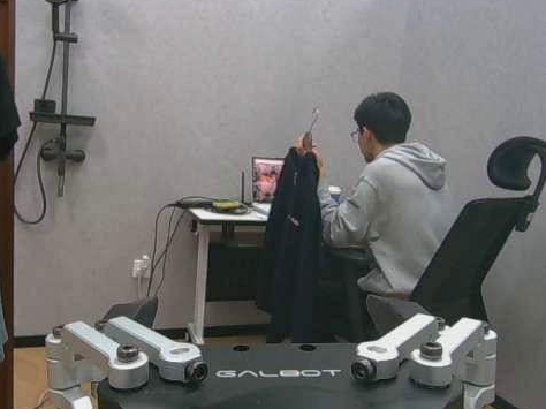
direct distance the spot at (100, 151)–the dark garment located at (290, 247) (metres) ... 1.15
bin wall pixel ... no bin wall in this image
